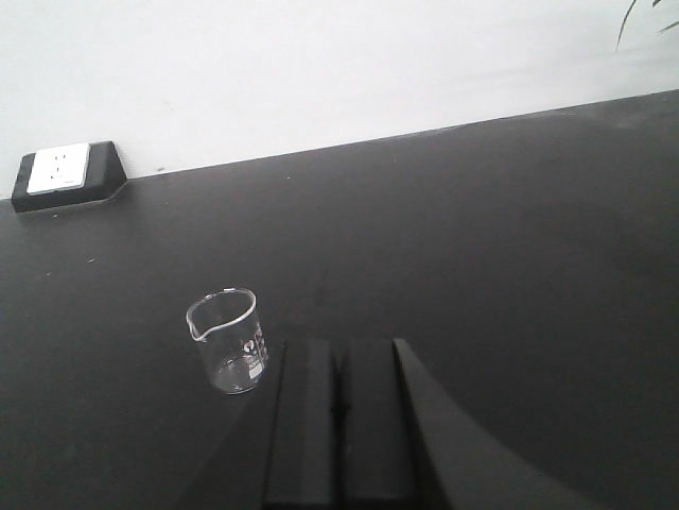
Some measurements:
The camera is 0.244 metres above the table.
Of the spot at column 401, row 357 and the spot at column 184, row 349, the spot at column 401, row 357 is higher.
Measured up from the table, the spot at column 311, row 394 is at 0.179 metres.
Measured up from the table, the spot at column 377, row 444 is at 0.175 metres.
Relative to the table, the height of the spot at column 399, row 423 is 0.174 metres.
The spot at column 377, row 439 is 0.175 metres above the table.
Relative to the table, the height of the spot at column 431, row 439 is 0.179 metres.
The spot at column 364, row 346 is 0.174 metres above the table.
